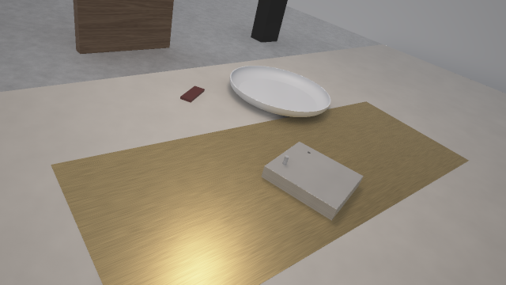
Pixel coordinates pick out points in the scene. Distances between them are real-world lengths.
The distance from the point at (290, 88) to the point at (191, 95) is 0.249 m.
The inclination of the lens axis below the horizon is 31°.
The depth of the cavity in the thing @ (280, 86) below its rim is 0.022 m.
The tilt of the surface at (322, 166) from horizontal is 0°.
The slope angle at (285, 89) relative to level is 0°.
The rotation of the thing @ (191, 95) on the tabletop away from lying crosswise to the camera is 74°.
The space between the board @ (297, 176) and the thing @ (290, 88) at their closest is 0.096 m.
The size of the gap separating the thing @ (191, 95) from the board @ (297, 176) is 0.209 m.
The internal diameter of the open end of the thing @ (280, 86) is 0.211 m.
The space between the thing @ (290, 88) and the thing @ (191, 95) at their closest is 0.053 m.
